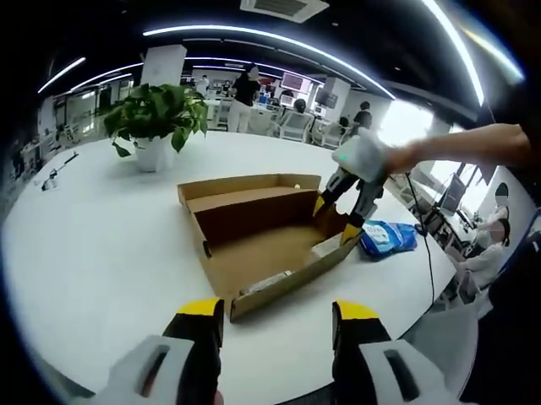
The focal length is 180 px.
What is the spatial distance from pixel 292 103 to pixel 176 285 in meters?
3.54

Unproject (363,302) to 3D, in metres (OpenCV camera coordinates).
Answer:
(0.171, 0.168, 0.304)

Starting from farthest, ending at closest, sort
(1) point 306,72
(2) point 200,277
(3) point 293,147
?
(1) point 306,72, (3) point 293,147, (2) point 200,277

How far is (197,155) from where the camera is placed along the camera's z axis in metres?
0.61

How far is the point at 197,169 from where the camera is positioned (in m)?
0.53

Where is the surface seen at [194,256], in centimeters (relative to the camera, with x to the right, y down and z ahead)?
(-15.3, 6.8, 29.5)

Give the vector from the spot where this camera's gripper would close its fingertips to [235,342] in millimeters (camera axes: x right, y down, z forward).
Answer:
(-59, 123, 79)

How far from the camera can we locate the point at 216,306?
0.09 metres

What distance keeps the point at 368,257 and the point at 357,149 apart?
0.30 metres

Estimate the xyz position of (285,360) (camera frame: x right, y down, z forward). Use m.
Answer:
(0.009, 0.202, 0.197)

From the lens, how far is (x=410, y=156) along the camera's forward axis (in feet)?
0.75

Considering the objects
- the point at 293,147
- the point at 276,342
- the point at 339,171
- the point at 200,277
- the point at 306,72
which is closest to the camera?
the point at 276,342

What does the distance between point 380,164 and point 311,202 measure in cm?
21.0

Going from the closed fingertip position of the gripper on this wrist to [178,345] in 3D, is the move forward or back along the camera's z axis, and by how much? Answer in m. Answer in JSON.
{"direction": "back", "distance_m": 0.075}

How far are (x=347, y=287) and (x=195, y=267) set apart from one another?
0.29m

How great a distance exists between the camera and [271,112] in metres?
2.68

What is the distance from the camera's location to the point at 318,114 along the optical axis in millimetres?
3188

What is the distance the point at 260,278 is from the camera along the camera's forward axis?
0.29 meters

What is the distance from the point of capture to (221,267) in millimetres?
290

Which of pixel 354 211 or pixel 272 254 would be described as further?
pixel 272 254

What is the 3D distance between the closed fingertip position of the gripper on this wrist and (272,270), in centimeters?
19.6

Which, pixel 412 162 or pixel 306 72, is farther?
pixel 306 72

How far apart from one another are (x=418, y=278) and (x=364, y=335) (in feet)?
1.71

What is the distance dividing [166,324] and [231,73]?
649.1cm

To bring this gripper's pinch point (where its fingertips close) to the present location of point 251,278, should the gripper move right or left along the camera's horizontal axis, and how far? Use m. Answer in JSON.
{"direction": "left", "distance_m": 0.044}

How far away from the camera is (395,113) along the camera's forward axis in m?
3.61

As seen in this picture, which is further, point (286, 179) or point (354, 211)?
point (286, 179)
